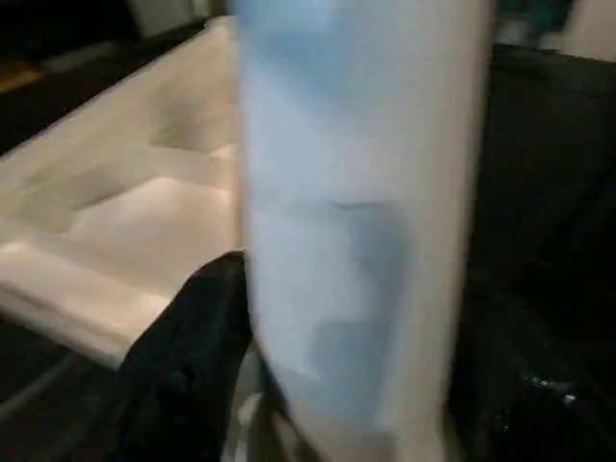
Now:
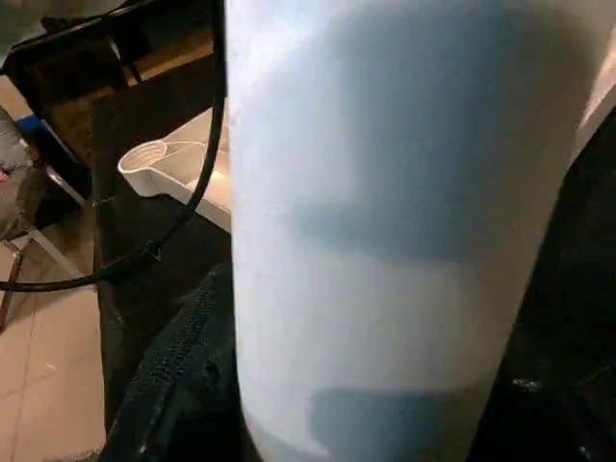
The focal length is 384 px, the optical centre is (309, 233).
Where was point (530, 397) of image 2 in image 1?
on the gripper
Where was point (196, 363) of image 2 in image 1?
on the gripper
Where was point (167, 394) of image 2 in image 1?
on the gripper
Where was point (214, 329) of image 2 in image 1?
on the gripper
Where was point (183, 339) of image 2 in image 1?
on the gripper
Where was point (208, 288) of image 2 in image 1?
on the gripper
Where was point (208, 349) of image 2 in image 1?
on the gripper
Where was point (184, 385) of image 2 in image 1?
on the gripper
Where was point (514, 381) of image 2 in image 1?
on the gripper
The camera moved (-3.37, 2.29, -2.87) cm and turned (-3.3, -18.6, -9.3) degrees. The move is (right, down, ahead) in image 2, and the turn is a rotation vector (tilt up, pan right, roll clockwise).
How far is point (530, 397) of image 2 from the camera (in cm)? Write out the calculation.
Match in image 1: it moves with the camera, so can't triangulate
Estimated depth ≈ 6.1 cm
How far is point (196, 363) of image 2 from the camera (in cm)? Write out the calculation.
Match in image 1: it moves with the camera, so can't triangulate
Estimated depth ≈ 6.3 cm
